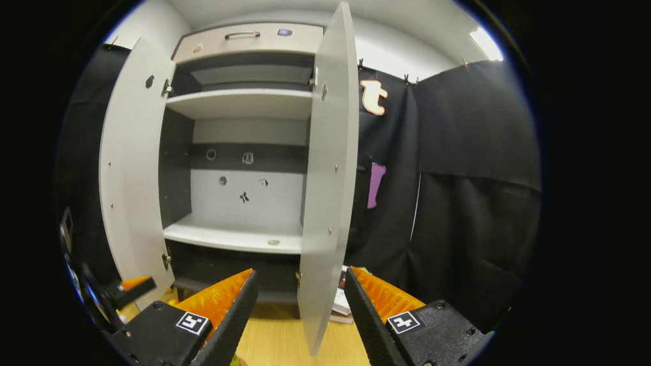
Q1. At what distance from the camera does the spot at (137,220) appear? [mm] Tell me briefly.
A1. Close to 302 mm.

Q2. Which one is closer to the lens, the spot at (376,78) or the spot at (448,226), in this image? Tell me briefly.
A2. The spot at (448,226), it seems.

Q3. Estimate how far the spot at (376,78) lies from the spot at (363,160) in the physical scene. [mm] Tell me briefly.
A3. Approximately 666 mm.

